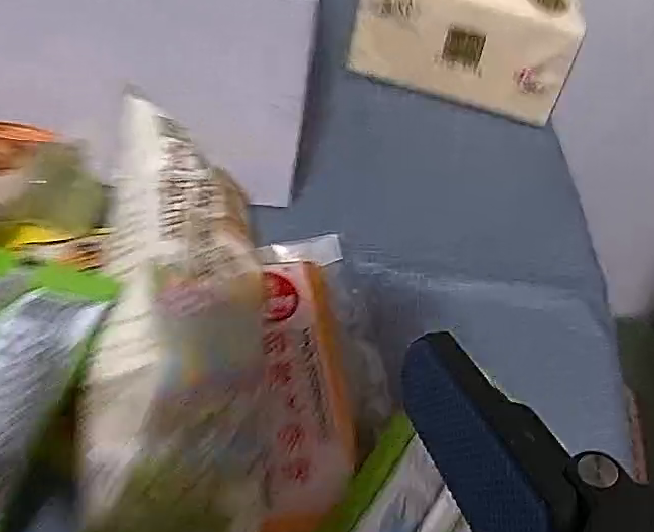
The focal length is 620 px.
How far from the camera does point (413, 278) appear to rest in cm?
29.2

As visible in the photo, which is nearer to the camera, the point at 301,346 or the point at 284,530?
the point at 284,530

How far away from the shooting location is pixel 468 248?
309mm

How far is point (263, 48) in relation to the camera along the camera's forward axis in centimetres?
22.7

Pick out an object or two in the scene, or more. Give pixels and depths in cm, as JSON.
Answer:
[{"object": "tissue pack", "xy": [463, 30], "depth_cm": 32.9}, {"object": "tall pale bag", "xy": [171, 373], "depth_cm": 18.8}, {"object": "white box", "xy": [30, 40], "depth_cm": 21.9}, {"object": "orange pack", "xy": [312, 393], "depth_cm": 23.5}]

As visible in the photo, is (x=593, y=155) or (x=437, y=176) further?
(x=593, y=155)

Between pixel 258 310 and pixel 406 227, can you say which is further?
pixel 406 227

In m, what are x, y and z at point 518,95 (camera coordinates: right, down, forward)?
(0.120, -0.096, 0.354)

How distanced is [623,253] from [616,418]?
584 mm

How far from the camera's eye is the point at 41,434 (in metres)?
0.183

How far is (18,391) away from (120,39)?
0.458 feet

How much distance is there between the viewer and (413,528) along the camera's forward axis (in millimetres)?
196

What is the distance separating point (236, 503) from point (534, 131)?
0.296m

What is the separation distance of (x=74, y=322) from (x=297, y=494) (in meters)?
0.099

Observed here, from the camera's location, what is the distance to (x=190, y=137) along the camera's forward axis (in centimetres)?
26.5

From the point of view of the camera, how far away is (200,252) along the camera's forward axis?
21.0 cm

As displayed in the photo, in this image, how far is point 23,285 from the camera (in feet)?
0.669

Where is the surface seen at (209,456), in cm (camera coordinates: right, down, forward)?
(-3.0, 5.4, 16.6)
